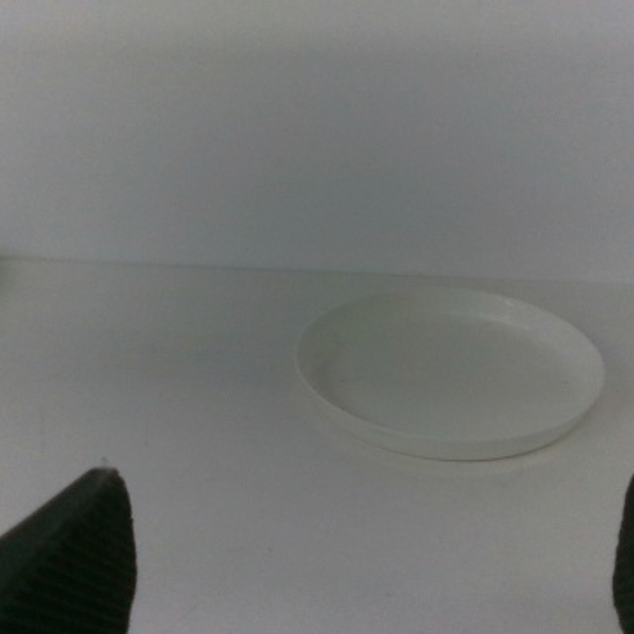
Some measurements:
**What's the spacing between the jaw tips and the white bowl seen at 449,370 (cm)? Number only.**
39.1

